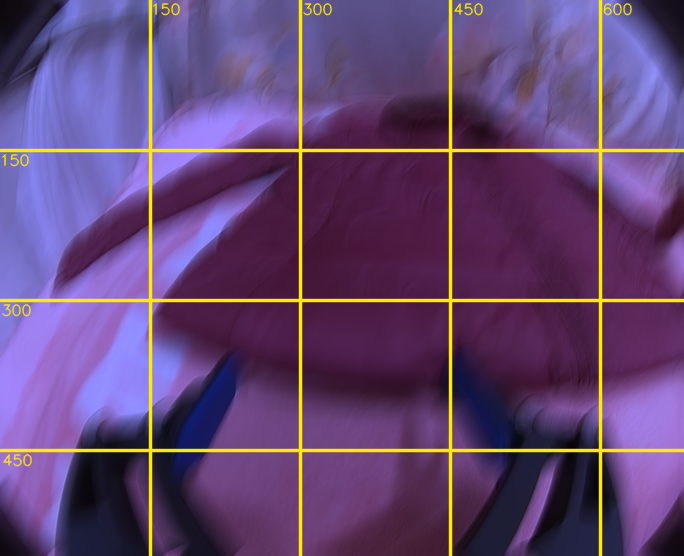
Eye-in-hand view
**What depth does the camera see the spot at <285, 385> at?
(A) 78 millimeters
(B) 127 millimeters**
B

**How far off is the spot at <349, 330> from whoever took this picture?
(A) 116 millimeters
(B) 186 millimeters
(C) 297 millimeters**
A

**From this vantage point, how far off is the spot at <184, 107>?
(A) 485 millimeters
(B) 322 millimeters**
A

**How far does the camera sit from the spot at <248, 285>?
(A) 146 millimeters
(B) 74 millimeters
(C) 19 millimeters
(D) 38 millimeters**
A

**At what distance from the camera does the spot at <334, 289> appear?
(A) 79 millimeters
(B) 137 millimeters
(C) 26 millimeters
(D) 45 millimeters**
B

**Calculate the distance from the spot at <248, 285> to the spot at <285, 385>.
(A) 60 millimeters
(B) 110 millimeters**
A

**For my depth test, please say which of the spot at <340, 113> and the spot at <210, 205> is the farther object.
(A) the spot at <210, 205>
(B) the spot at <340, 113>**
B

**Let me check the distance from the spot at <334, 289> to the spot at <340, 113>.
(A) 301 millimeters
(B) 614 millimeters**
B

